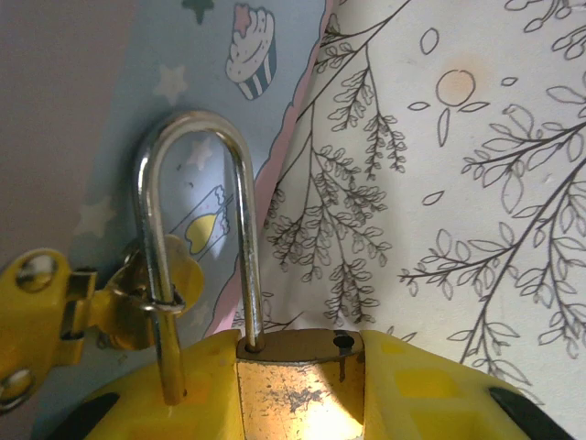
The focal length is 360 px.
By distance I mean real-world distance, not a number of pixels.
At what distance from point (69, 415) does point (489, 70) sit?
113 mm

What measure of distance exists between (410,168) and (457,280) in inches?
1.21

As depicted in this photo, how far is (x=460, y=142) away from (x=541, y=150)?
0.058 ft

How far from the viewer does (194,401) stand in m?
0.06

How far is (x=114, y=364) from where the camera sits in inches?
2.63

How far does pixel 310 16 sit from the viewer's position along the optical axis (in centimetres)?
8.9

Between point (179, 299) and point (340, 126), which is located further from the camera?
point (340, 126)

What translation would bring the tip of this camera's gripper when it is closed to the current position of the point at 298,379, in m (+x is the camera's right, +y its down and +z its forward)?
(-0.001, 0.000, -0.016)

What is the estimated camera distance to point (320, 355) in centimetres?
7.9

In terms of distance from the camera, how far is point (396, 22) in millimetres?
93

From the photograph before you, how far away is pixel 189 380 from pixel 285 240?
0.05 meters

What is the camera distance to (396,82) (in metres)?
0.09

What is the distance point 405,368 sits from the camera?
0.07 metres

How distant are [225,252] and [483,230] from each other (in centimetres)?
6.5

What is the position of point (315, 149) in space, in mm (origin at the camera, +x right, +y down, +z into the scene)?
(5, -20, 102)

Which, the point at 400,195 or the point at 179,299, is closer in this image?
the point at 179,299

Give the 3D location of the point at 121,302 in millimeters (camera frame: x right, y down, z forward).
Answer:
(-30, 14, 60)

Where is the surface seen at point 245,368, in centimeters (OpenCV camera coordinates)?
(-1.1, 3.2, 7.6)

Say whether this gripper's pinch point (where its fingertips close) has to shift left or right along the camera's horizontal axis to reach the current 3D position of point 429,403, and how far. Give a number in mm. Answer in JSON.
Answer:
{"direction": "right", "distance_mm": 21}

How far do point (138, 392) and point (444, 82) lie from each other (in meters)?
0.10

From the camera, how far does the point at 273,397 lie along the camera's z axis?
7.8 cm

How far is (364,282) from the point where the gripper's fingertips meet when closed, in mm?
25

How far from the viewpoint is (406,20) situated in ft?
0.30

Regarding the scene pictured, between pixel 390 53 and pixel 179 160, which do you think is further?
pixel 390 53
